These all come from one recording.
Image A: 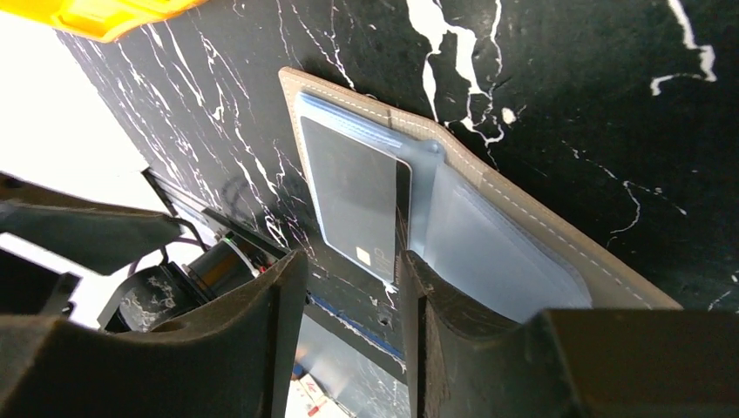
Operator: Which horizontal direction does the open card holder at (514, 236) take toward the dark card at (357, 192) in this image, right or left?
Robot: left
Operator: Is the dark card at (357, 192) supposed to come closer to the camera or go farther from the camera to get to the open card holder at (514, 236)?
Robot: closer
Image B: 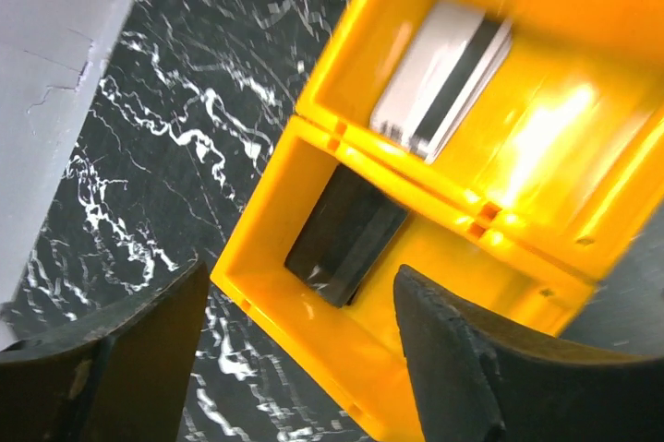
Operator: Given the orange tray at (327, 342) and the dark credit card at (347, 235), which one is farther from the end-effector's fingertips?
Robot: the dark credit card
